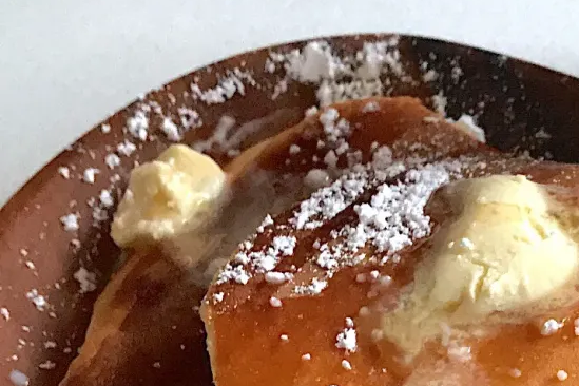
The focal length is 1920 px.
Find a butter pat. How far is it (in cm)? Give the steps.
Location: (489, 262)
Opposite edges: (389, 340), (559, 208)
Size in pixels = √((559 − 389)² + (340 − 208)²) = 215 px
Physical size ≈ 3.9 cm
Distance = focal length × physical size / size in pixels = 1920 × 3.9 / 215 = 34.8 cm
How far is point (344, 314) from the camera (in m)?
0.353
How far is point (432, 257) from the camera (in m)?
0.356
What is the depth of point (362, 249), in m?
0.365
